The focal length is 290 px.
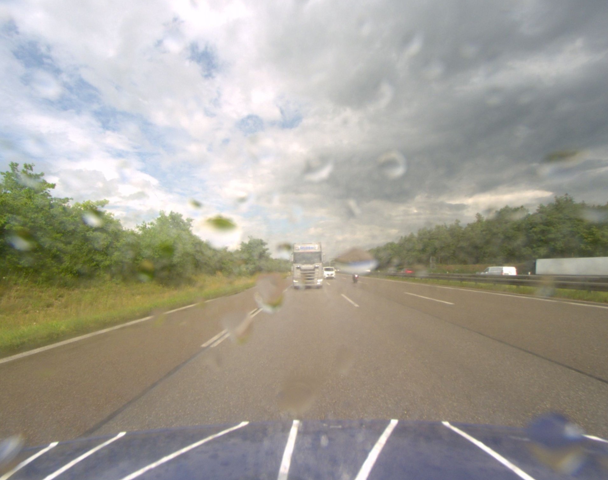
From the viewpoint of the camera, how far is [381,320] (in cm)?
892

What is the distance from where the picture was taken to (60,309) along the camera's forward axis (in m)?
12.9

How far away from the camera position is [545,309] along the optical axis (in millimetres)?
10308

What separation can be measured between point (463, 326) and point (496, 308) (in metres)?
4.10

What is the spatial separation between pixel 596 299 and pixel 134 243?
27.7 m

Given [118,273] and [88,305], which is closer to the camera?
[88,305]

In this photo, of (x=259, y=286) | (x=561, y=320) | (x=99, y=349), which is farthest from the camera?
(x=259, y=286)

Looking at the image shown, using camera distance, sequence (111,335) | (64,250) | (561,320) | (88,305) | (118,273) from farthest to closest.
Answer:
(118,273) > (64,250) > (88,305) > (561,320) > (111,335)

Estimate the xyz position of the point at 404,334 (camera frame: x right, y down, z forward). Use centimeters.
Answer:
(248, 236, 705)

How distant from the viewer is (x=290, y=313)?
10904 millimetres

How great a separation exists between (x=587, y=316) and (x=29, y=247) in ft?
74.4

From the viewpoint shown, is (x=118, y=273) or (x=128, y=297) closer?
(x=128, y=297)

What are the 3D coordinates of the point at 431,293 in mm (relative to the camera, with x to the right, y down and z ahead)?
(7687, 3303, 17539)

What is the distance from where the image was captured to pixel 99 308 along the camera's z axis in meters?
14.8

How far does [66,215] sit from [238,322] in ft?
51.6

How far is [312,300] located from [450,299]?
686cm

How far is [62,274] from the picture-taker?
15.2m

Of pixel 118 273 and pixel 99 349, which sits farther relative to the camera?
pixel 118 273

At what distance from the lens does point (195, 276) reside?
108 ft

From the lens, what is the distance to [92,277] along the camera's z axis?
1774cm

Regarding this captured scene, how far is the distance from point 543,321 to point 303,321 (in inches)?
270

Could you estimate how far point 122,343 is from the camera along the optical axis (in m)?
6.65

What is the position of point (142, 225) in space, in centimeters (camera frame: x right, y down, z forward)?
(-1578, -133, 2826)
